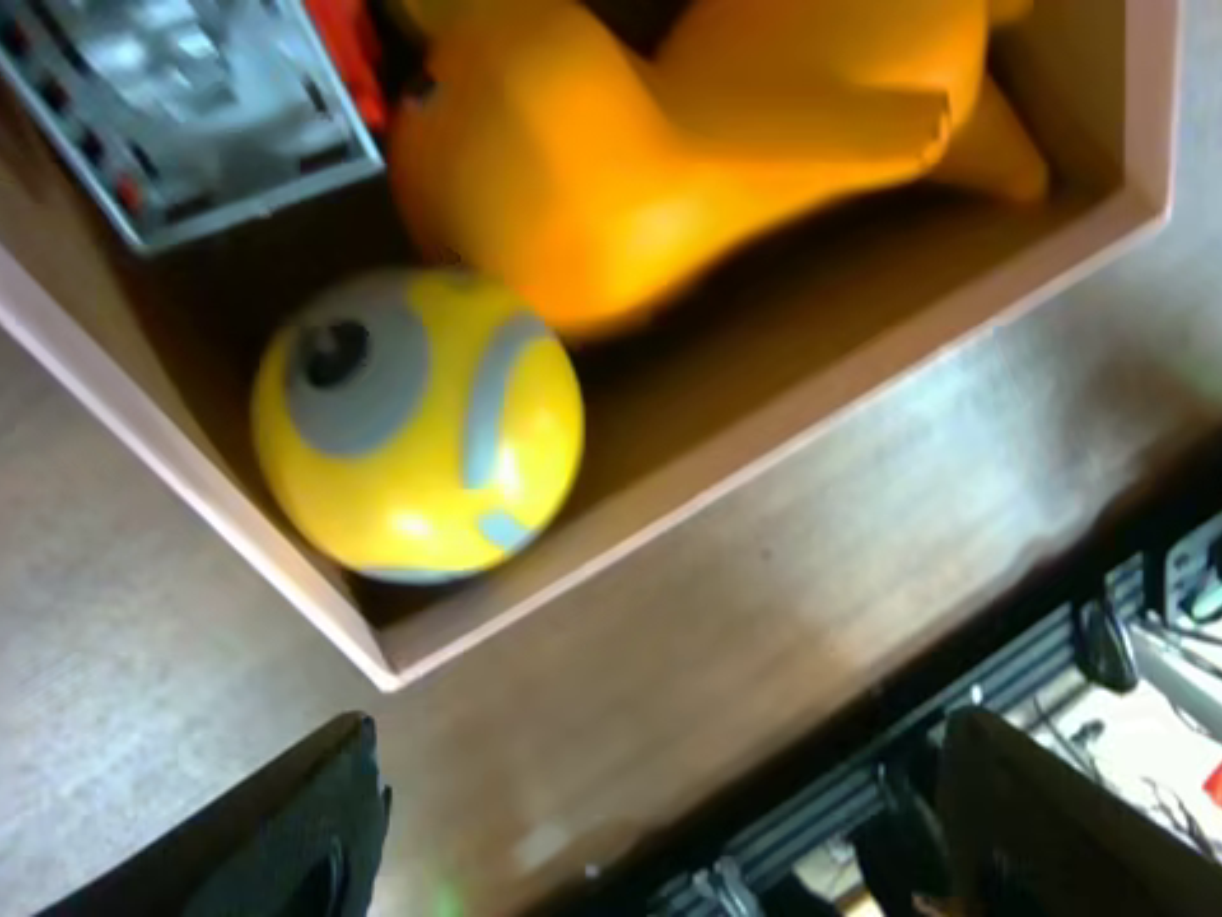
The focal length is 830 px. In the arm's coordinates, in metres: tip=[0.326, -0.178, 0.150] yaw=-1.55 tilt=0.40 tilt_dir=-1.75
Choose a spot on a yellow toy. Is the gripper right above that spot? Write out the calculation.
Yellow toy: pixel (416, 390)
Going straight down, the gripper lands at: (536, 495)
Gap right in the image ~ -0.017 m
Gap up in the image ~ 0.020 m
Image right, in the arm's axes = (cos(yaw), sin(yaw)) = (cos(-1.55), sin(-1.55)) = (0.021, -1.000)
Image up, in the arm's axes = (-sin(yaw), cos(yaw)) = (1.000, 0.021)
Move = gap right * image right + gap up * image up = -0.017 * (0.021, -1.000) + 0.020 * (1.000, 0.021) = (0.020, 0.017) m
Goal = tip + move = (0.326, -0.178) + (0.020, 0.017) = (0.346, -0.161) m
Length of the move = sqrt(0.020**2 + 0.017**2) = 0.026 m
Lined up (within 0.02 m)? 0.026 >= 0.02, so no
